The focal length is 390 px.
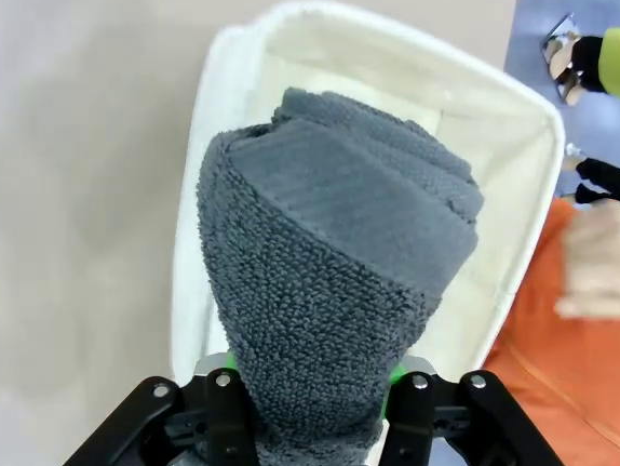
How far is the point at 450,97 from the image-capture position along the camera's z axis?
0.908 feet

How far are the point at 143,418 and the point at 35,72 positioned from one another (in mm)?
263

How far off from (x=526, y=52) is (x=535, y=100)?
150.7 centimetres

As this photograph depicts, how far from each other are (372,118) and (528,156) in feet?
0.712

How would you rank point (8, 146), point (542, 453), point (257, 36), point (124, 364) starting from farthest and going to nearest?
point (124, 364) > point (8, 146) > point (257, 36) > point (542, 453)

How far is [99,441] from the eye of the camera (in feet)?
0.247

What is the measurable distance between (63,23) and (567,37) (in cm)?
185.3

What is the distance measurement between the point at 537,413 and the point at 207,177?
0.518 meters

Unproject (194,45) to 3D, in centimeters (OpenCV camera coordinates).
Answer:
(-8.4, -13.6, 25.6)

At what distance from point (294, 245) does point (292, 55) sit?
8.92 inches

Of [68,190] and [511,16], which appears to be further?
[511,16]

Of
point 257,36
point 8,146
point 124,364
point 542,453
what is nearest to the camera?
point 542,453

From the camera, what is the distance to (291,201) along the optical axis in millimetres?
82

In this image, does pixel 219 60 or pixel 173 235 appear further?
pixel 173 235

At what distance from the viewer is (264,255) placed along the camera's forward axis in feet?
0.276

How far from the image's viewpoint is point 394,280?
0.275ft

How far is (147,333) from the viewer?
32.0cm

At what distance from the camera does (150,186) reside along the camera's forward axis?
28.0 cm

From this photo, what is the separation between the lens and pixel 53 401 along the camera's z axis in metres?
0.307

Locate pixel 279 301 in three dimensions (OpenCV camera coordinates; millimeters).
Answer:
(-7, 15, 86)

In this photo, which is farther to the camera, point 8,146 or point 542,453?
point 8,146

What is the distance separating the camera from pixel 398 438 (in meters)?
0.081

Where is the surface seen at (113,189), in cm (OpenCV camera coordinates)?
(-14.8, -3.3, 27.1)
